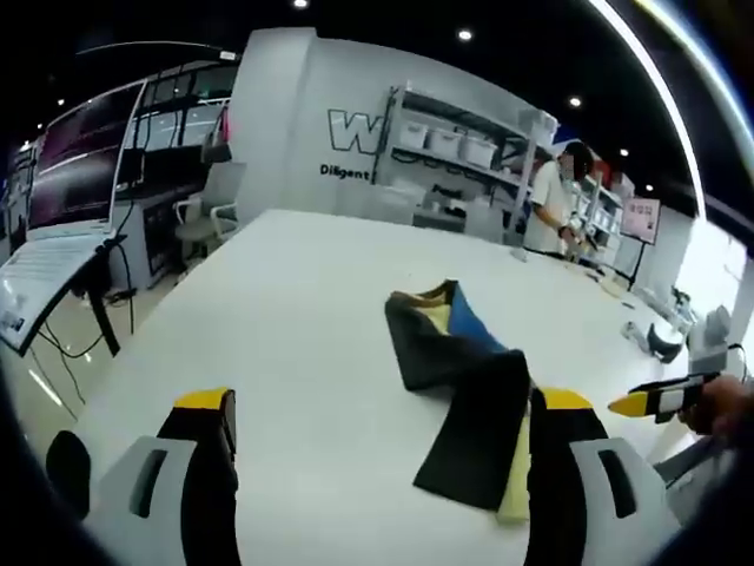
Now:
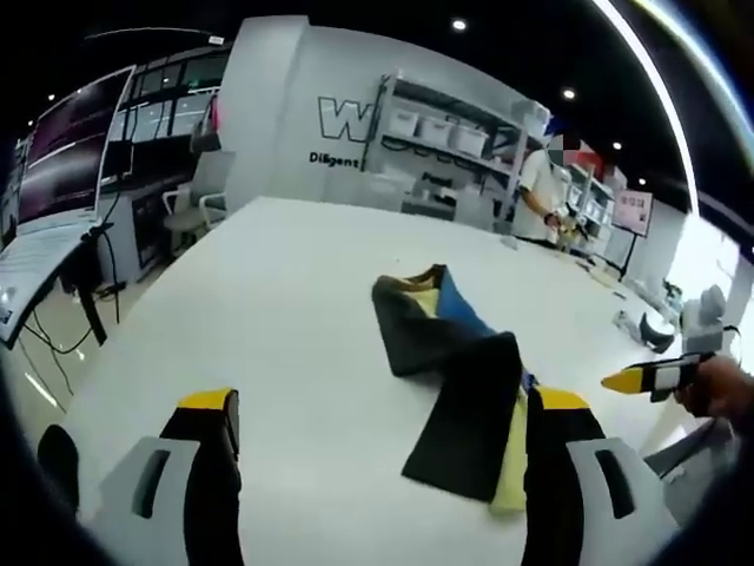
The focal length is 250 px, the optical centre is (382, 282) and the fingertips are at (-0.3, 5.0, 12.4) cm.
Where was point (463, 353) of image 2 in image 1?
[475, 369]
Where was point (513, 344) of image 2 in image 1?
[522, 361]
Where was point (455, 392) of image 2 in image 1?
[465, 407]
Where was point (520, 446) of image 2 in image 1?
[526, 453]
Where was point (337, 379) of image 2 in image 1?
[350, 393]
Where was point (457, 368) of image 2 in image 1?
[467, 382]
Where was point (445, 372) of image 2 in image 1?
[457, 386]
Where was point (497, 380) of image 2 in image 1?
[506, 396]
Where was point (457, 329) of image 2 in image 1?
[469, 346]
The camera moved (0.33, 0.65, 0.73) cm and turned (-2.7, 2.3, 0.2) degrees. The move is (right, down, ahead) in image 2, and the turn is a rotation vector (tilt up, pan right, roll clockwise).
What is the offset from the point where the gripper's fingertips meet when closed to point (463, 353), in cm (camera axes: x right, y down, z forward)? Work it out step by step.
In image 1: (475, 369)
Lens distortion: small
Corrected for the turn = (475, 369) rotated by (2.7, -2.3, -0.2) degrees = (463, 355)
Disparity in y = 355 - 353 = 2 px, too small to triangulate
Estimated depth ≈ 24.4 cm
Right of the camera ≈ 8.4 cm
Down from the camera ≈ 7.3 cm
From the fingertips = (right, down, depth) - fingertips = (8.4, 7.3, 24.4) - (-0.3, 5.0, 12.4) = (8.7, 2.3, 12.0) cm
Between the fingers? no
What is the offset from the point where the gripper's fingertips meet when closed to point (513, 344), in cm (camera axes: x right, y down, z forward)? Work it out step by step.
In image 1: (522, 361)
Lens distortion: too large to triangulate
Estimated depth ≈ 21.5 cm
Right of the camera ≈ 12.7 cm
Down from the camera ≈ 6.1 cm
From the fingertips = (right, down, depth) - fingertips = (12.7, 6.1, 21.5) - (-0.3, 5.0, 12.4) = (13.0, 1.1, 9.1) cm
Between the fingers? no
